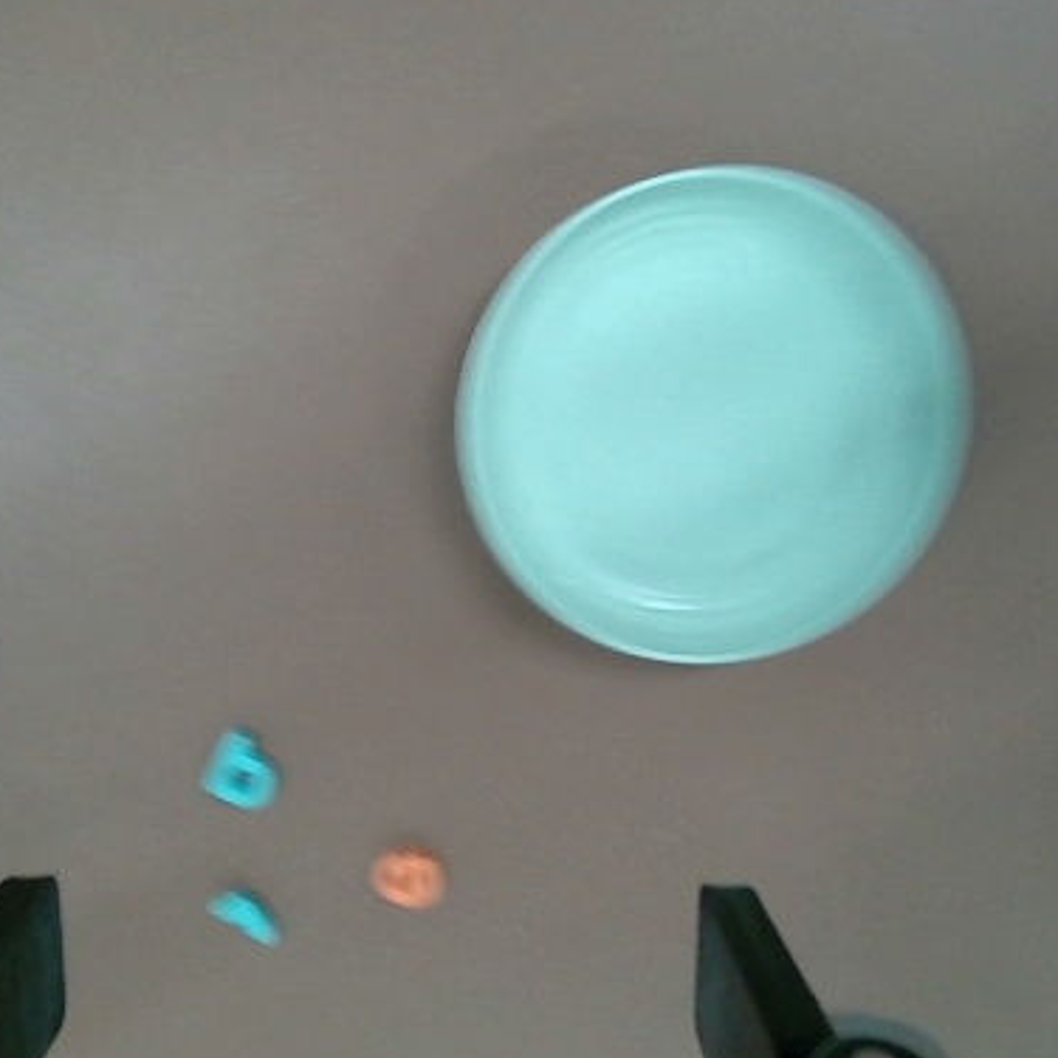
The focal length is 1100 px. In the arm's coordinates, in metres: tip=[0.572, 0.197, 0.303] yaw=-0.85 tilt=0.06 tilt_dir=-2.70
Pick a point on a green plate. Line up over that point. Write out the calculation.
Green plate: pixel (715, 410)
Where the gripper would land: (440, 527)
Gap right in the image: about 0.114 m
Gap up in the image: about 0.049 m
Image right, in the arm's axes = (cos(yaw), sin(yaw)) = (cos(-0.85), sin(-0.85)) = (0.660, -0.751)
Image up, in the arm's axes = (-sin(yaw), cos(yaw)) = (0.751, 0.660)
Move = gap right * image right + gap up * image up = 0.114 * (0.660, -0.751) + 0.049 * (0.751, 0.660) = (0.112, -0.053) m
Target = tip + move = (0.572, 0.197) + (0.112, -0.053) = (0.684, 0.144) m
Distance to move = sqrt(0.112^2 + (-0.053)^2) = 0.124 m
Lined up to begin with (within 0.02 m)? 0.124 >= 0.02, so no
